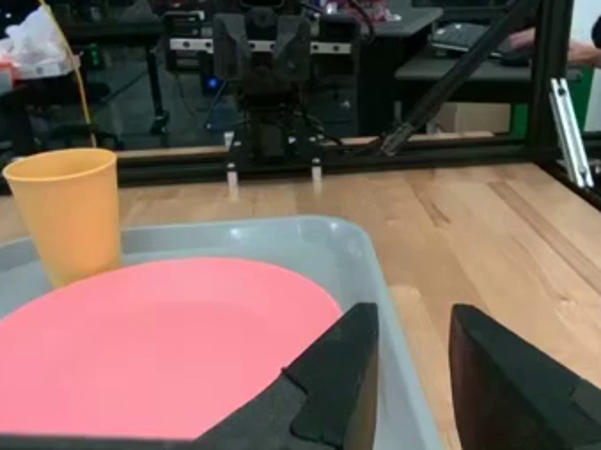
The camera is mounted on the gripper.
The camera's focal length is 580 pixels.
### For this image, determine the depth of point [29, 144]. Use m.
Looks like 2.123 m.

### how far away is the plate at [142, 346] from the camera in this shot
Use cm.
41.8 cm.

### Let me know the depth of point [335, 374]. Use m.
0.073 m.

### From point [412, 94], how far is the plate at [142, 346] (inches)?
~32.8 in

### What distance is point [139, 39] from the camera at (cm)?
It's about 341.3 cm away.

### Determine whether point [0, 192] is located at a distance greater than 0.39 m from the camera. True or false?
True.

